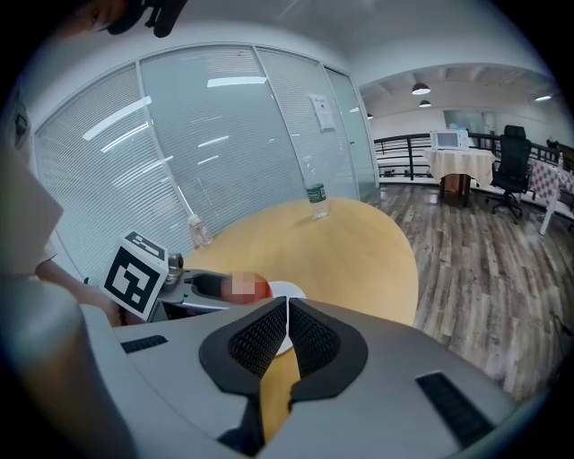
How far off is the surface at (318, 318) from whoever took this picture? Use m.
about 0.068m
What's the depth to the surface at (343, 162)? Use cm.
about 170.5cm
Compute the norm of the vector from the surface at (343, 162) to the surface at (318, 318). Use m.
about 2.066m
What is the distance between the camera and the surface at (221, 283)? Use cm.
about 20.7cm
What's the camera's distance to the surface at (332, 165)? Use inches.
about 62.0in
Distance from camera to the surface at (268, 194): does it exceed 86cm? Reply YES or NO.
YES
